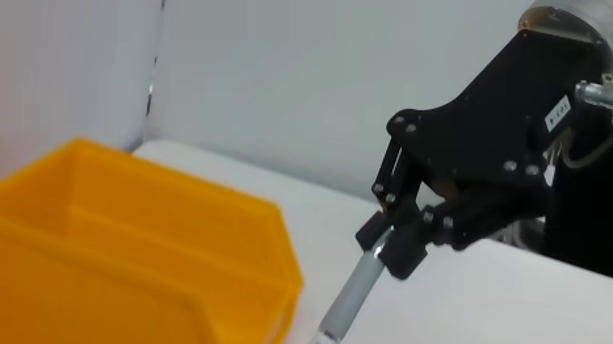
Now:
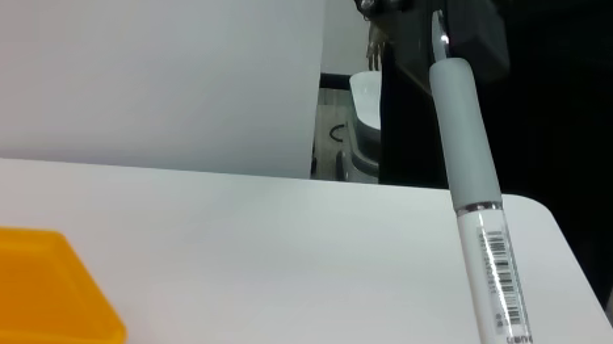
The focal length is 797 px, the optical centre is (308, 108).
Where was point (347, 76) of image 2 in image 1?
hidden
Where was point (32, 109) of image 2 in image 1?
[259, 128]
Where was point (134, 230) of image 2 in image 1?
[315, 232]
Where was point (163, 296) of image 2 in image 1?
[327, 280]
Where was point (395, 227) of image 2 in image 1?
[518, 282]
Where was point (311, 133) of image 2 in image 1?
hidden
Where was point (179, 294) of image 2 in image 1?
[339, 283]
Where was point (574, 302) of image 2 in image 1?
out of view
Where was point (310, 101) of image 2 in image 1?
hidden
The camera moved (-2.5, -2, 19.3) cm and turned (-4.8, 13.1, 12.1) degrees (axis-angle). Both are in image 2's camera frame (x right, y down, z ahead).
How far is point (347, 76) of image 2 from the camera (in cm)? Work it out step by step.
Match in image 1: hidden, so can't triangulate
Estimated depth ≈ 288.2 cm
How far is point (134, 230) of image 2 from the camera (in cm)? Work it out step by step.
Match in image 1: (315, 232)
Lens distortion: small
Without the rotation = (315, 232) rotated by (4.8, -13.1, -12.1) degrees = (151, 182)
Shift in y = 182 − 230 = -48 px
Pixels from centre = 182 − 108 = 74 px
Depth = (focal length × move down − pixels from centre × move ahead) ÷ shift = (797 × (-2) − 74 × 19.3) ÷ (-48) = (-1594 − 1428.2) ÷ (-48) = -3022.2 ÷ (-48) = 63.0 cm
